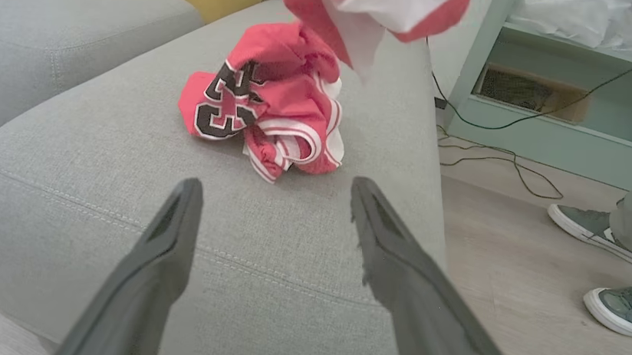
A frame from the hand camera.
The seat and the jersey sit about 0.177m from each other.
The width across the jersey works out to 0.183m.
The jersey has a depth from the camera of 0.378m.
